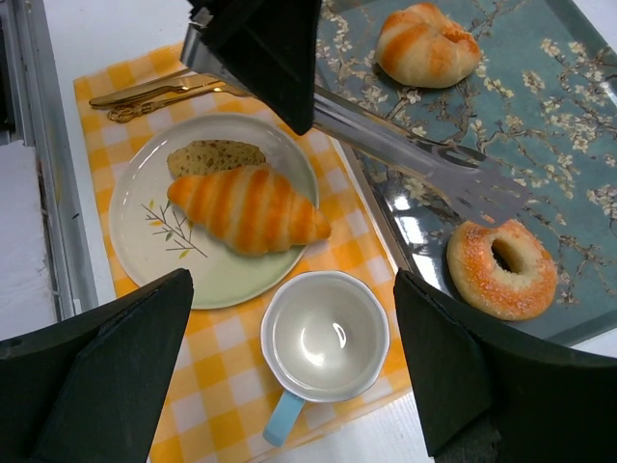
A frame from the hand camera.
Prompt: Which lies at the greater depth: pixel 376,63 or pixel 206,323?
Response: pixel 376,63

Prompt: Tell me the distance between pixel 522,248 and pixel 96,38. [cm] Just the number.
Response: 54.8

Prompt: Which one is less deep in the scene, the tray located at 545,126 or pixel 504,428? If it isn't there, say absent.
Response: pixel 504,428

